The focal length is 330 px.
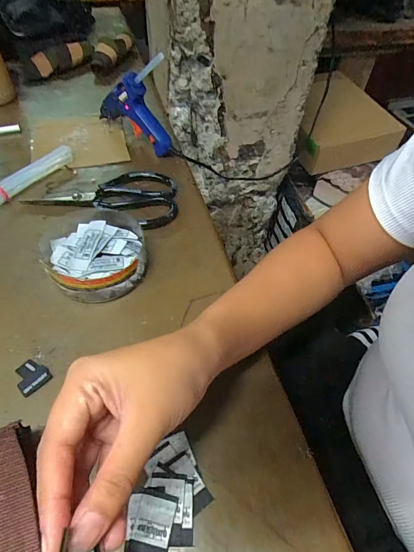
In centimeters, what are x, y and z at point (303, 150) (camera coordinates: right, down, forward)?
(18.8, -24.4, 65.2)

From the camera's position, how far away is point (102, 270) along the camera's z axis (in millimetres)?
325

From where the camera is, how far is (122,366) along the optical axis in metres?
0.184

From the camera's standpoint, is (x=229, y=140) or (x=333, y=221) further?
(x=229, y=140)

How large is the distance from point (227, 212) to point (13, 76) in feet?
1.487

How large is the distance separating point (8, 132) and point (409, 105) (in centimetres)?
229.0

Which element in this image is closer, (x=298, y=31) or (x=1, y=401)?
(x=1, y=401)

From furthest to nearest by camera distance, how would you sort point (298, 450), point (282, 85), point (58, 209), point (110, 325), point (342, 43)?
point (342, 43) → point (282, 85) → point (58, 209) → point (110, 325) → point (298, 450)

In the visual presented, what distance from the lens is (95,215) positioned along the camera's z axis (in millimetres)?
361

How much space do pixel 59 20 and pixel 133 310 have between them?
743 mm

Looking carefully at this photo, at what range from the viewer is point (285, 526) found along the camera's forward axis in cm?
22.3

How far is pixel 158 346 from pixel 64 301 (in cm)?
17.1

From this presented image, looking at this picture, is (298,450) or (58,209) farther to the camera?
(58,209)

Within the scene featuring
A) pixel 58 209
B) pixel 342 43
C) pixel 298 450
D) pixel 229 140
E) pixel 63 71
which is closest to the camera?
pixel 298 450

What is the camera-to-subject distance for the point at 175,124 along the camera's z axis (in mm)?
583

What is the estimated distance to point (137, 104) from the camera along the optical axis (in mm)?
459

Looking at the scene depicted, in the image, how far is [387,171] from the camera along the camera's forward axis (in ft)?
0.874

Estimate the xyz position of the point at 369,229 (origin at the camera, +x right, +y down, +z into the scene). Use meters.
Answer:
(0.141, -0.041, 0.292)

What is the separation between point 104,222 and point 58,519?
0.272 meters

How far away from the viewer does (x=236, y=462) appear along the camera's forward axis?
0.246 metres

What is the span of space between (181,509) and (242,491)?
0.043 metres

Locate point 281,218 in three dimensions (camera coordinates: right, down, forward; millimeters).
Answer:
(159, -124, 718)

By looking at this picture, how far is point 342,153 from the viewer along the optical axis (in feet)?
2.283
